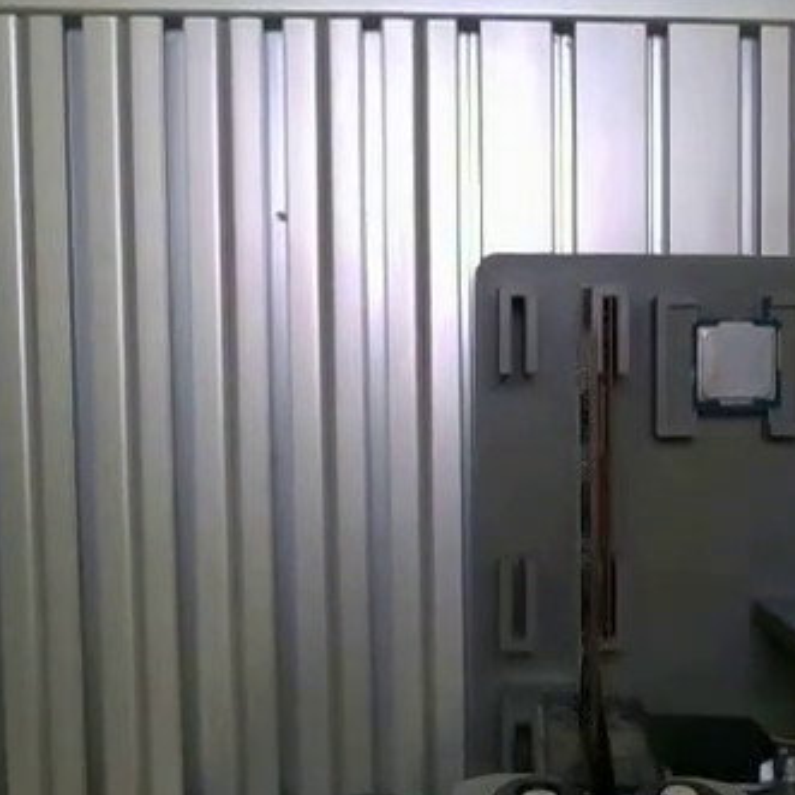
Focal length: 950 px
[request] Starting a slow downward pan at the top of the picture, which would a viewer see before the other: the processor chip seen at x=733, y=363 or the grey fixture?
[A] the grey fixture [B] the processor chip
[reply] B
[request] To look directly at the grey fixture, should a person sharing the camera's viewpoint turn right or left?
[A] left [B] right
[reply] B
